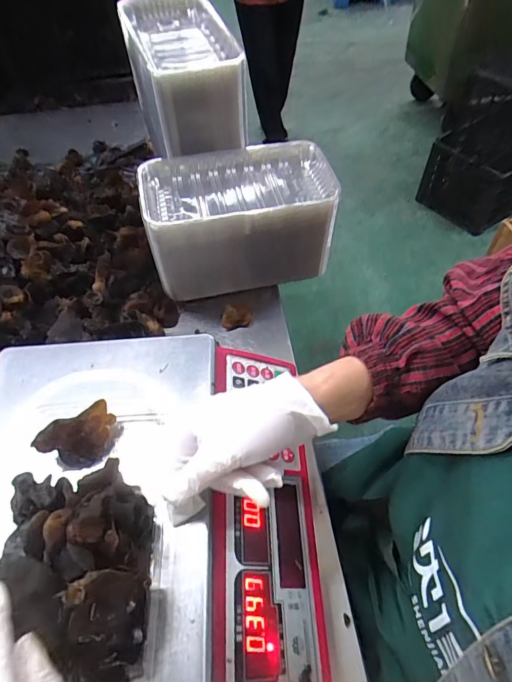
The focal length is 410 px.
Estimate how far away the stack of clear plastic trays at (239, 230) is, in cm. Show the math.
Opposite edges: (142, 220), (340, 193)
Actual size ≈ 27.5 cm
Size in pixels = sqrt((340 - 142)^2 + (220 - 193)^2) = 200 px
Depth = focal length * actual size / size in pixels = 410 * 27.5 / 200 = 56.4 cm
